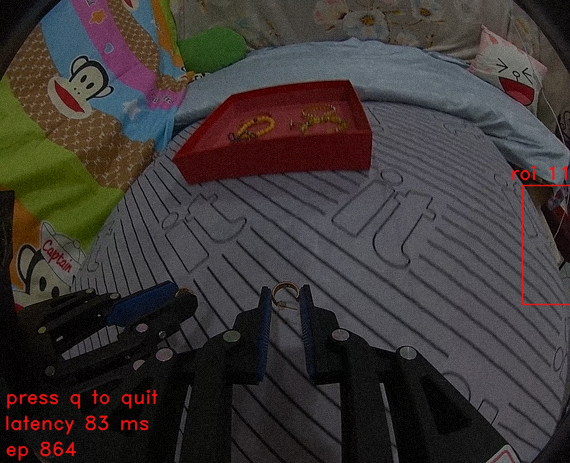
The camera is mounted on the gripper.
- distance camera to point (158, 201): 28.1 cm.
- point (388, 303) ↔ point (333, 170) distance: 15.7 cm.
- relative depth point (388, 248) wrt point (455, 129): -9.0 cm.
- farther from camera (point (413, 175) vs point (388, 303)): Point (413, 175).
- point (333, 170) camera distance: 23.7 cm.
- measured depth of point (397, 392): 5.5 cm.
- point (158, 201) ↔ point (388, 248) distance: 30.0 cm.
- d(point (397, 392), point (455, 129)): 40.7 cm.
